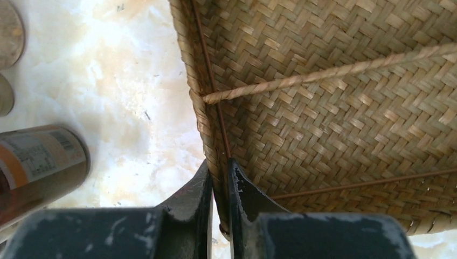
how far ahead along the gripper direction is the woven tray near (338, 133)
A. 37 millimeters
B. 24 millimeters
B
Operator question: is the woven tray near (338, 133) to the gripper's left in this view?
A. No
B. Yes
A
